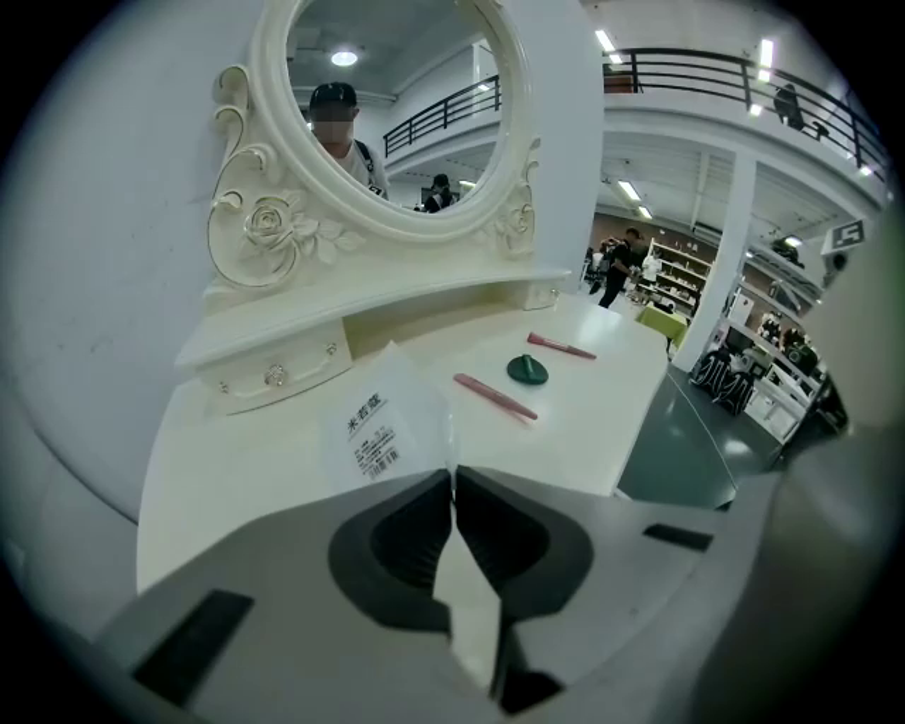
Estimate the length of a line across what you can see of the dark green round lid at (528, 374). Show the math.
True size ≈ 4.9 cm
Edges: (513, 359), (539, 385)
Size in the image = √((539 − 513)² + (385 − 359)²) = 37 px
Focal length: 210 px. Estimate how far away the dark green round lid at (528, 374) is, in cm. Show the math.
Depth = focal length × true size / size in the image = 210 × 4.9 / 37 = 27.8 cm
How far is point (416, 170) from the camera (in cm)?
385.9
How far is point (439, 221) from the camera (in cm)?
34.3
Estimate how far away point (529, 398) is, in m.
0.24
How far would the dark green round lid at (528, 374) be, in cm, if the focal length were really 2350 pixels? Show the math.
Depth = focal length × true size / size in the image = 2350 × 4.9 / 37 = 311.2 cm
